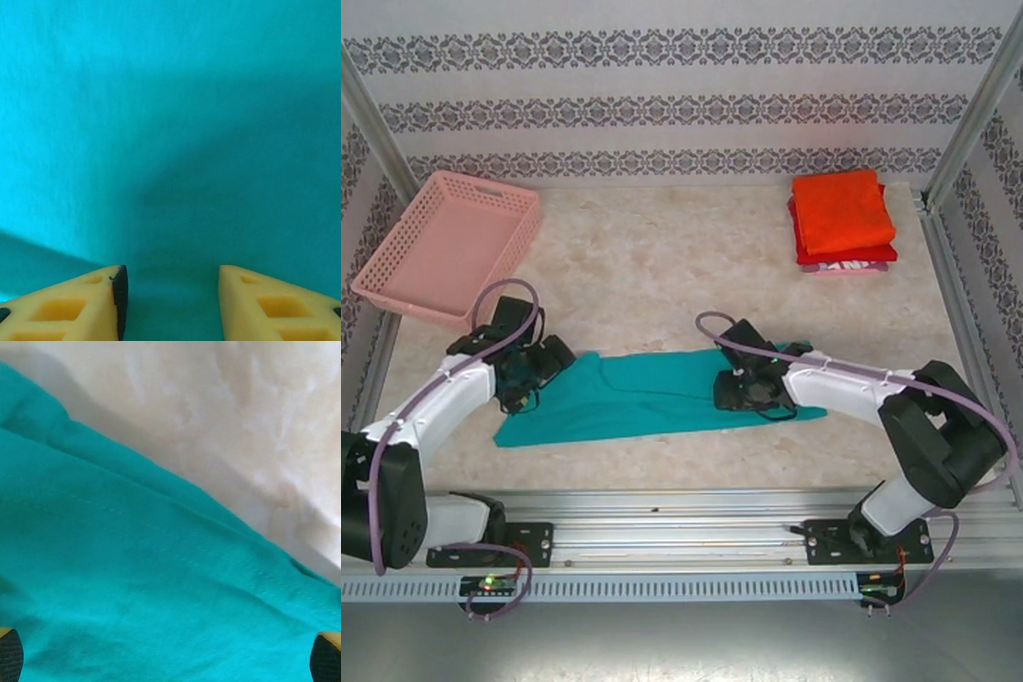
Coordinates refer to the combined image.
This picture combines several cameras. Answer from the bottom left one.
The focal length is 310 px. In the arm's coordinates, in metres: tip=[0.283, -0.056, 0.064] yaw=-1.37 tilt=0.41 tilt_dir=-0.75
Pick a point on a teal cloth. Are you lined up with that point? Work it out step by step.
Teal cloth: at (121, 577)
Spot straight below the gripper: (132, 592)
Offset right in the picture ≈ -0.004 m
Offset up in the picture ≈ 0.008 m
Picture right, in the arm's axes = (cos(yaw), sin(yaw)) = (cos(-1.37), sin(-1.37)) = (0.199, -0.980)
Picture up, in the arm's axes = (-sin(yaw), cos(yaw)) = (0.980, 0.199)
Move = offset right × picture right + offset up × picture up = -0.004 × (0.199, -0.980) + 0.008 × (0.980, 0.199) = (0.007, 0.006) m
Target = tip + move = (0.283, -0.056) + (0.007, 0.006) = (0.290, -0.050) m
Distance to move = √(0.007² + 0.006²) = 0.009 m
Lined up (within 0.02 m)? 0.009 < 0.02, so yes
